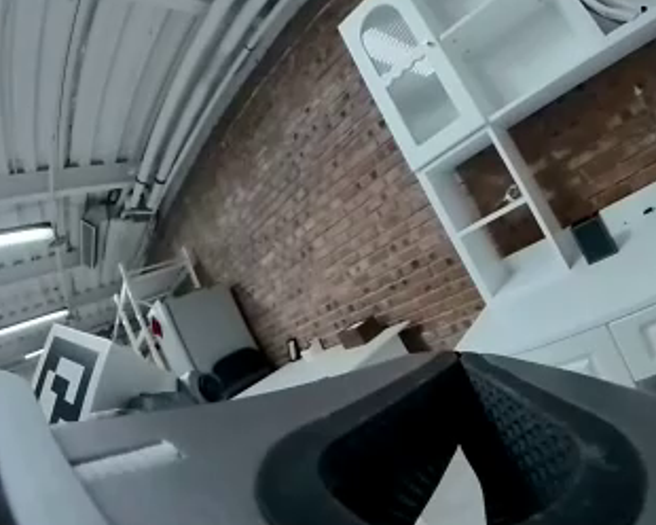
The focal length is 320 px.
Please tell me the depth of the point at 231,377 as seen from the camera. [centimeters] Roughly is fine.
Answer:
Approximately 249 centimeters.
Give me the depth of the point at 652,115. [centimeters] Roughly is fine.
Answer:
Roughly 60 centimeters.
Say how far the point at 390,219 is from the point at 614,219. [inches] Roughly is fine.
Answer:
The distance is about 39 inches.
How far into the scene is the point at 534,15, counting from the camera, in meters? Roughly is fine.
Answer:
The point at 534,15 sits about 0.73 meters away.
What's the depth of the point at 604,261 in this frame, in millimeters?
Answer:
The depth is 617 millimeters.
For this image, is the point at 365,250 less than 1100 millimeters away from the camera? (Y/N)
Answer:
N
